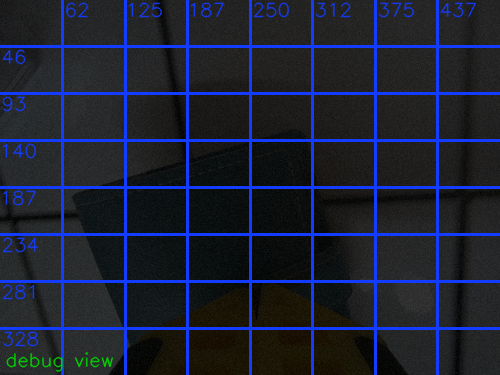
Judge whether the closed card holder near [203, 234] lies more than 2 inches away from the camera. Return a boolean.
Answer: True
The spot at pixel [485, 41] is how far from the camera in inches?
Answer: 3.7 inches
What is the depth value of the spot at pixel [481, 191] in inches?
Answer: 4.1 inches
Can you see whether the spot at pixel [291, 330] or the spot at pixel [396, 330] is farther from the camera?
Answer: The spot at pixel [396, 330]
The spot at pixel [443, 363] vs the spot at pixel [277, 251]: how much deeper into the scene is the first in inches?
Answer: 1.0 inches
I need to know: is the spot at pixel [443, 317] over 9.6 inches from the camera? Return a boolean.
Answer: False
